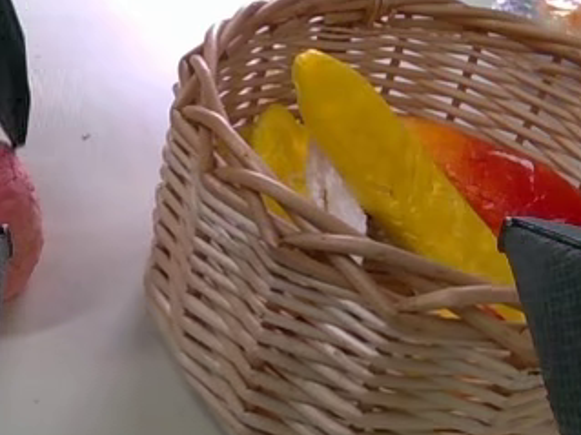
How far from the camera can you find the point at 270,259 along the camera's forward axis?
18.4 centimetres

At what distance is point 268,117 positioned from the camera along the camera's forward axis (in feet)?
0.941

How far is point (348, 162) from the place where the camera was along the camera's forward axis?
26.5 cm

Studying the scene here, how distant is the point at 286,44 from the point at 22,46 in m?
0.109

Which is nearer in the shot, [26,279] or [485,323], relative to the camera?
[485,323]

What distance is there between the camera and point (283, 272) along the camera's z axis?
0.183m

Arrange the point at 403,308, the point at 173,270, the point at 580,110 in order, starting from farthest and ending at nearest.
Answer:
the point at 580,110, the point at 173,270, the point at 403,308

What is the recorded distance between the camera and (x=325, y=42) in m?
0.316

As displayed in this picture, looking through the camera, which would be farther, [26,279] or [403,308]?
[26,279]

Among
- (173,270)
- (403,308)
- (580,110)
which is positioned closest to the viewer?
(403,308)

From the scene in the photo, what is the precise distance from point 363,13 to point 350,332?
17.7 centimetres

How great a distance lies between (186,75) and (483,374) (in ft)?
0.422

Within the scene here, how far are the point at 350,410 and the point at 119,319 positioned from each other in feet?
0.360

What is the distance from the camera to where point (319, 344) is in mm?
189

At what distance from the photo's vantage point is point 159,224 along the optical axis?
0.811 feet

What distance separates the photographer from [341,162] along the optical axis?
267 millimetres

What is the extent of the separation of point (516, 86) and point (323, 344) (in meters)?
0.185

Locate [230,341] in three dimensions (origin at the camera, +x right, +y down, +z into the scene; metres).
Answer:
(-0.018, 0.037, 0.213)

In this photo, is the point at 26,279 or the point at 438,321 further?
the point at 26,279

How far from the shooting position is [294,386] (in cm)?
20.2

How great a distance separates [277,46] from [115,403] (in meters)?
0.158

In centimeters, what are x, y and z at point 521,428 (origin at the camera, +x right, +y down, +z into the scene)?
(5.9, 5.4, 19.3)

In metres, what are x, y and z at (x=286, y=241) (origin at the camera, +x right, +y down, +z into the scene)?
(-0.001, 0.006, 0.179)
